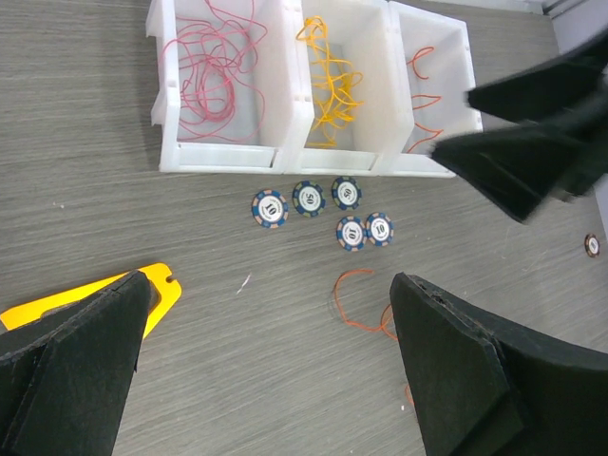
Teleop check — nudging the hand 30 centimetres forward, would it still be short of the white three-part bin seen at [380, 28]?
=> yes
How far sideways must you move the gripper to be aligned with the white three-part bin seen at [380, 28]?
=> right: 4.2 inches
